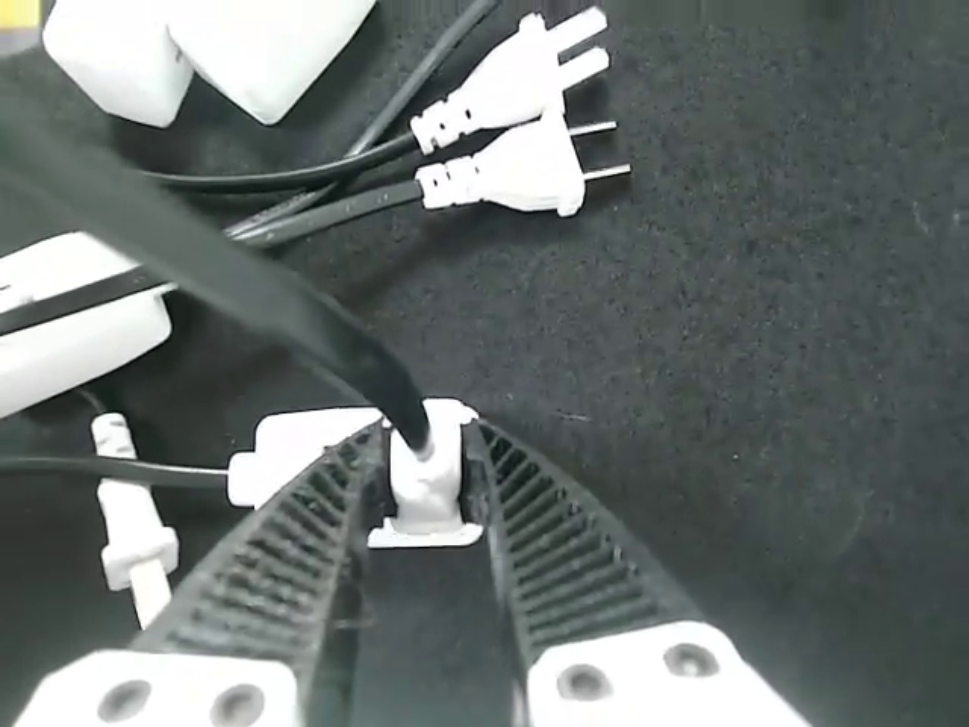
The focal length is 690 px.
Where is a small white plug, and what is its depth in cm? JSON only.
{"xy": [520, 82], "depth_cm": 16.3}
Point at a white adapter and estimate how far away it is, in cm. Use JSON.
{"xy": [49, 359], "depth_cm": 15.1}
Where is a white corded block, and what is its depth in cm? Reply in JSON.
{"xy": [112, 46], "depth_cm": 15.7}
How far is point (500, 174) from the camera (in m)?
0.161
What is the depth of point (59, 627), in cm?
16.0
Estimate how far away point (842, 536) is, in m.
0.154
